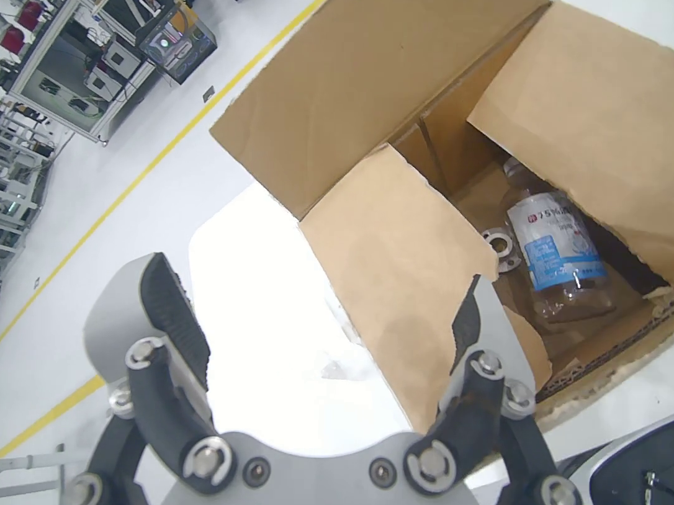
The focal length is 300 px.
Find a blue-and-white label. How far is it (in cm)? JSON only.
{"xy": [558, 250], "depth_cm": 27.1}
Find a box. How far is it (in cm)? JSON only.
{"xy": [442, 52], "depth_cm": 23.1}
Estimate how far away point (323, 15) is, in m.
0.217
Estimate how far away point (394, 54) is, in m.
0.232
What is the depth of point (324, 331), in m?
0.443
